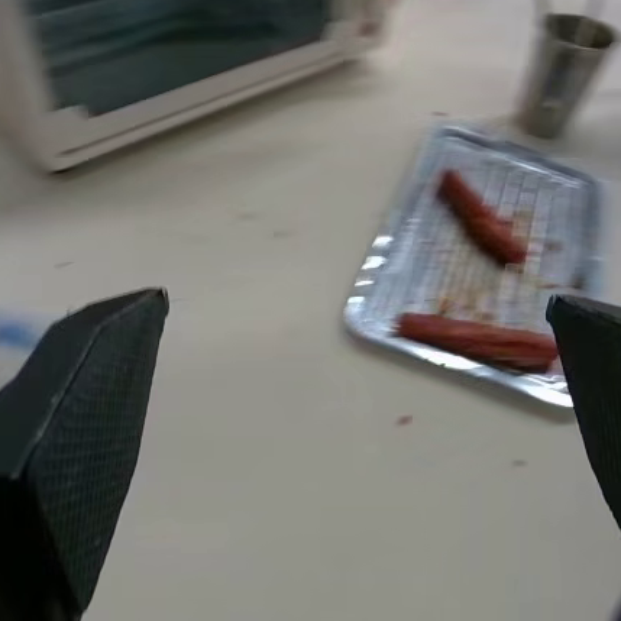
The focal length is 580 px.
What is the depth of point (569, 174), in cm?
42.4
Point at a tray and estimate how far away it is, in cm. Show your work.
Position in the image: (421, 267)
Edge pixels: (385, 221), (593, 295)
Apparent size = sqrt((593 - 385)^2 + (295 - 221)^2) = 221 px
Real size ≈ 13.7 cm
Depth = focal length * real size / apparent size = 580 * 13.7 / 221 = 36.0 cm
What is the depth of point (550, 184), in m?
0.417
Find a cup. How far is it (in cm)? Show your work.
Position in the image: (575, 42)
Edge pixels: (532, 57), (588, 91)
Apparent size = sqrt((588 - 532)^2 + (91 - 57)^2) = 66 px
Real size ≈ 5.0 cm
Depth = focal length * real size / apparent size = 580 * 5.0 / 66 = 43.9 cm
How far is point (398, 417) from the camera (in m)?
0.292
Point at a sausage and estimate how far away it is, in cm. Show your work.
Position in the image: (530, 352)
Edge pixels: (473, 359), (480, 323)
Apparent size = sqrt((480 - 473)^2 + (359 - 323)^2) = 37 px
Real size ≈ 1.9 cm
Depth = focal length * real size / apparent size = 580 * 1.9 / 37 = 29.8 cm
